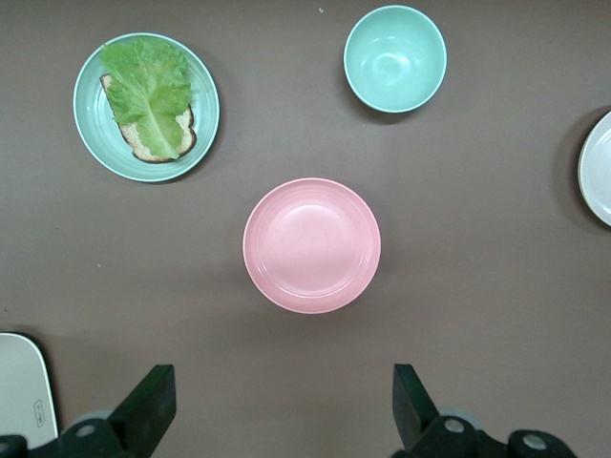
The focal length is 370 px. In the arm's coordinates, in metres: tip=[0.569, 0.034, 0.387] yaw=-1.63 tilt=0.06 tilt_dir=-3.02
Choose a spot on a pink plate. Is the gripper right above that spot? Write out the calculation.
Pink plate: at (310, 247)
Spot straight below the gripper: (299, 237)
Gap right in the image ≈ 0.018 m
Gap up in the image ≈ -0.016 m
Image right, in the arm's axes = (cos(yaw), sin(yaw)) = (cos(-1.63), sin(-1.63)) = (-0.059, -0.998)
Image up, in the arm's axes = (-sin(yaw), cos(yaw)) = (0.998, -0.059)
Move = gap right · image right + gap up · image up = 0.018 · (-0.059, -0.998) + (-0.016) · (0.998, -0.059) = (-0.017, -0.017) m
Target = tip + move = (0.569, 0.034) + (-0.017, -0.017) = (0.552, 0.017) m
Length of the move = √((-0.017)² + (-0.017)²) = 0.024 m
Lined up (within 0.02 m)? 0.024 ≥ 0.02, so no
